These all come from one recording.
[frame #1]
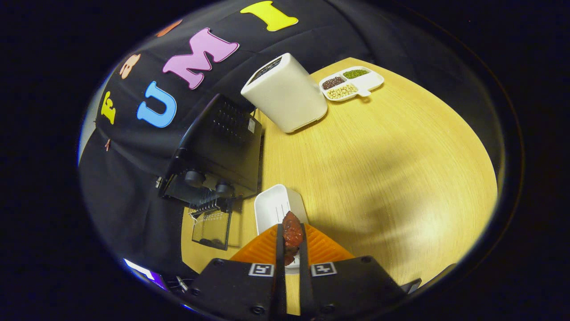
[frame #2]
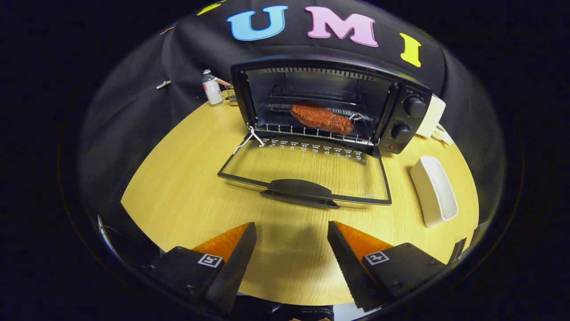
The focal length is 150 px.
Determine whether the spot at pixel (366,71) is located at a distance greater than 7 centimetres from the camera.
Yes.

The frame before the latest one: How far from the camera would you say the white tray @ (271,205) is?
Around 24.7 centimetres.

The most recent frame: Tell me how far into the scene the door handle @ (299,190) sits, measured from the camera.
Around 19.8 centimetres.

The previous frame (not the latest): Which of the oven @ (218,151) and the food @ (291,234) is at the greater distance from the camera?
The oven.

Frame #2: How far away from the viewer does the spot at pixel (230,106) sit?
Around 50.1 centimetres.

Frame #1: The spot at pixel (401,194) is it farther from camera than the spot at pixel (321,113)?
No.

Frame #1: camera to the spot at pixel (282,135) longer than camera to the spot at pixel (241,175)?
Yes.

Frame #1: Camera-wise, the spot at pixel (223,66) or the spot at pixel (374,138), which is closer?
The spot at pixel (374,138).

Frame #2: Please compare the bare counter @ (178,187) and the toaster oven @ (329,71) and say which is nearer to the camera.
The toaster oven.

